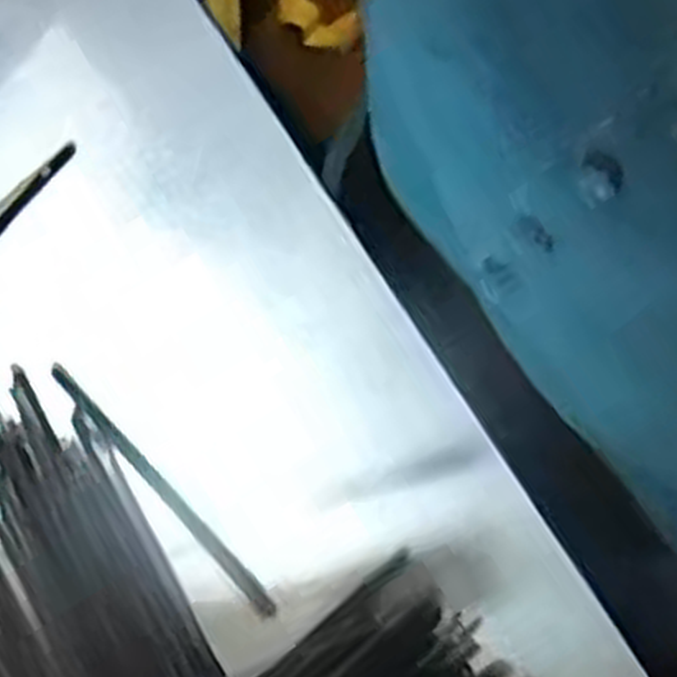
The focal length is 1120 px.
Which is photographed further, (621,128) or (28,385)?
(28,385)

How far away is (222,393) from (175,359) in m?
0.018

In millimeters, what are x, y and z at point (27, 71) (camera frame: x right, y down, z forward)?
(-104, -89, 371)

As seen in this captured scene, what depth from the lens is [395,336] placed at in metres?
0.350

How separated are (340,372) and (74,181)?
106mm

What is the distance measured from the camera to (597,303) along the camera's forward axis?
0.285 m

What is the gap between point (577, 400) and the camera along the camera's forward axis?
0.327 meters

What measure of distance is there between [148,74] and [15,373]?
0.356 feet

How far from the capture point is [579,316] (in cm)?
29.6

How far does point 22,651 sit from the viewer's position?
0.317m

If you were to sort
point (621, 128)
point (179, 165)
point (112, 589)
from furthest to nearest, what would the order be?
point (179, 165) > point (112, 589) > point (621, 128)

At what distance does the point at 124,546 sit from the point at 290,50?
64.8 centimetres

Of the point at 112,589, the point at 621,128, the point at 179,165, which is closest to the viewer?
the point at 621,128

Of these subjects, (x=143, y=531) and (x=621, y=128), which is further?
(x=143, y=531)

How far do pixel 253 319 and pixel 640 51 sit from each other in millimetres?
151

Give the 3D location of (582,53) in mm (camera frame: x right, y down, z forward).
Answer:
(57, -66, 259)

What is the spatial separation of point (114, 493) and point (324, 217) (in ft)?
0.350

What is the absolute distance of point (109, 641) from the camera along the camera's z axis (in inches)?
12.63

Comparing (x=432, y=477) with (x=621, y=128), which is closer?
(x=621, y=128)

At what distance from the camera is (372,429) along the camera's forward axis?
34.3 cm

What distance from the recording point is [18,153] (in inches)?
14.43

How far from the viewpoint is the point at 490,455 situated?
1.105ft

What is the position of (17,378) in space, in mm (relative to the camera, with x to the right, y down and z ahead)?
(-98, 12, 343)
